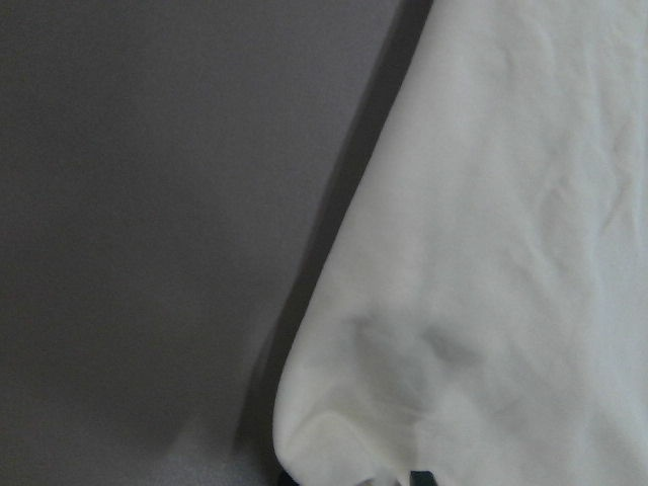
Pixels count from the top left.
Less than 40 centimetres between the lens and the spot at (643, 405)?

Yes.

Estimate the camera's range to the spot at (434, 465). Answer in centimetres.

Approx. 15.7 centimetres.

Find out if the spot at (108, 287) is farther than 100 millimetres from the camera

Yes.

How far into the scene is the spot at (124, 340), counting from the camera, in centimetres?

Approx. 13.5 centimetres.

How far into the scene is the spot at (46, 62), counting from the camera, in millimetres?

Approx. 128 millimetres.

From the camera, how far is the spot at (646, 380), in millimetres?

Approx. 194 millimetres.

